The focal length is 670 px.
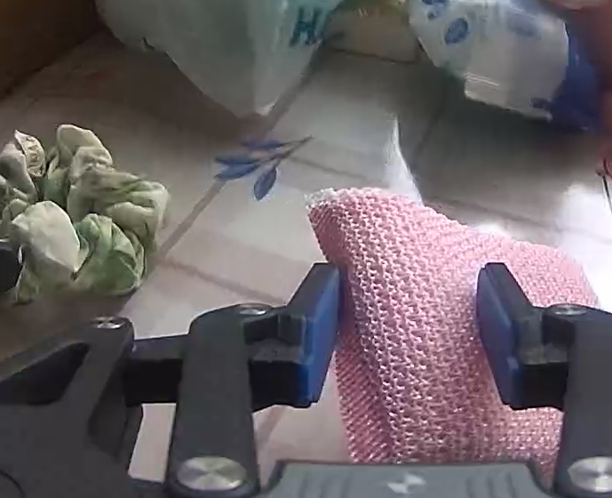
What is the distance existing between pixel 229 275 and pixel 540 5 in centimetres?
20.5

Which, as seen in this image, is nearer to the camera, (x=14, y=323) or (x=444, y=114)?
(x=14, y=323)

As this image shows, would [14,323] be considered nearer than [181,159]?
Yes

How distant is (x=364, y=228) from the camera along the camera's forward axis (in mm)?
159

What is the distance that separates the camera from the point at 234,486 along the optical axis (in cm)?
6.9

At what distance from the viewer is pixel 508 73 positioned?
0.30 m

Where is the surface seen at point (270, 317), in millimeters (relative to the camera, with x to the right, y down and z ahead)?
(-6, 12, 115)

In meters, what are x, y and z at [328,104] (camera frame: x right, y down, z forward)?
(0.011, -0.075, 0.343)

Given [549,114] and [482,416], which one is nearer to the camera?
[482,416]

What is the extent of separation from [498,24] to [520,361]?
0.24m

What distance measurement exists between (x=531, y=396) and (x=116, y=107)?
309 mm

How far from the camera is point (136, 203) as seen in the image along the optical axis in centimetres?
25.2

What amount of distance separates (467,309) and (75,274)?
0.15 metres

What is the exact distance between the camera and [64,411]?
81 millimetres

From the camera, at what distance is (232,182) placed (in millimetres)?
303

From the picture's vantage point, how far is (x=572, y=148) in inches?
12.28

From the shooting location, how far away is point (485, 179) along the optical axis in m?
0.30
